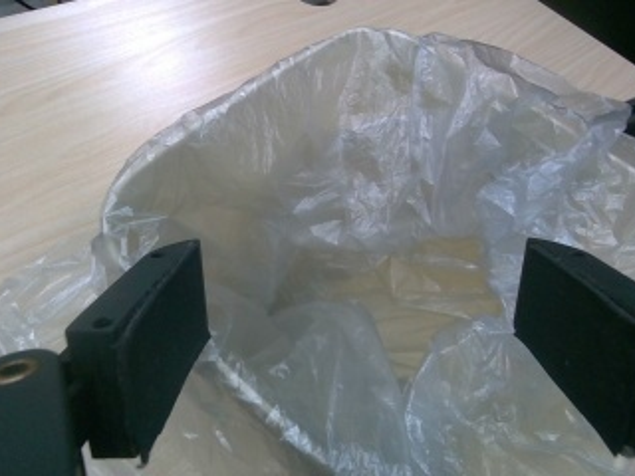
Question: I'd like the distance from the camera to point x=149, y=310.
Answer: Its depth is about 0.072 m.

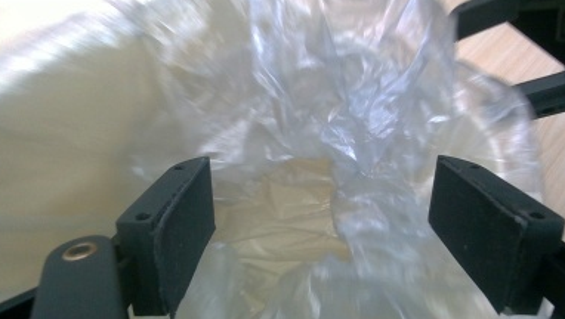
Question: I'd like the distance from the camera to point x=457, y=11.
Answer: Its depth is about 0.210 m.

